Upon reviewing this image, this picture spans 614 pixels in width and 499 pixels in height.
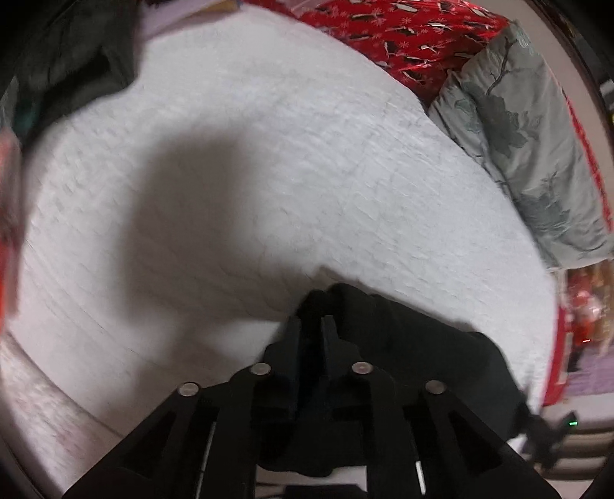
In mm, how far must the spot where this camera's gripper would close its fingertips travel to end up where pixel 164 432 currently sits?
95

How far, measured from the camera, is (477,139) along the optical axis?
0.942 ft

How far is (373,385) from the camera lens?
67 millimetres

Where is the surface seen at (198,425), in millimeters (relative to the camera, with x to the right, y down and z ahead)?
(-33, 48, 52)

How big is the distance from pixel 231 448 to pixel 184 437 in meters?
0.014

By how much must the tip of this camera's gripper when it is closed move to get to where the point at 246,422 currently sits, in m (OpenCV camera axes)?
(-0.017, 0.008, -0.079)

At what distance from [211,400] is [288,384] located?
2.6 centimetres

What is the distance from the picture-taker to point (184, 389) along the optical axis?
63mm

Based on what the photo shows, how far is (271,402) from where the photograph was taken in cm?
6.5

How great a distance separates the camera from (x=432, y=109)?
298mm

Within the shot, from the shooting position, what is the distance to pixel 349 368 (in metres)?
0.077

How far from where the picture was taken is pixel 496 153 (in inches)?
11.12

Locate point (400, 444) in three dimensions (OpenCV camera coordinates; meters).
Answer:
(0.022, 0.045, 0.043)

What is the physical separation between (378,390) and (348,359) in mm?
22

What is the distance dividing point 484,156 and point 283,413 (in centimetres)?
46.4

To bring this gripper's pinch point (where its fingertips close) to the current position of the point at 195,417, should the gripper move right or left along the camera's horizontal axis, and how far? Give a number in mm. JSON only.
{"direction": "left", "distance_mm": 33}

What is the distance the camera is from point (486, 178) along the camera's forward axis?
0.324 metres

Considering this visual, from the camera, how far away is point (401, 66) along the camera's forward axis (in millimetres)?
292

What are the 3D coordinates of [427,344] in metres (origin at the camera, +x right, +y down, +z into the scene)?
(0.094, 0.066, 0.167)

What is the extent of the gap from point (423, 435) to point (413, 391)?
0.018 m

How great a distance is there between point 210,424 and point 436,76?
480mm
